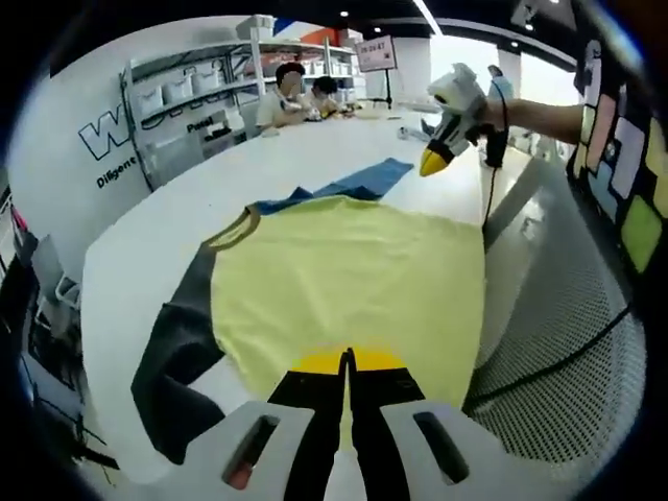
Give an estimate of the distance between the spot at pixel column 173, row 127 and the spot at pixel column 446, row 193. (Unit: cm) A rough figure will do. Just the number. 287
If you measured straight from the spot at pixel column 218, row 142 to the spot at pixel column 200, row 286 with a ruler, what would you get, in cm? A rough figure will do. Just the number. 230
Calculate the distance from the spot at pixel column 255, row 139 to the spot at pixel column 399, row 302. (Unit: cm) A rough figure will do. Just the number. 125
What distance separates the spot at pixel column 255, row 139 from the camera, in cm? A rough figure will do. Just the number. 111
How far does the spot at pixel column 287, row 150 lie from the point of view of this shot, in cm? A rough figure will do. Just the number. 78
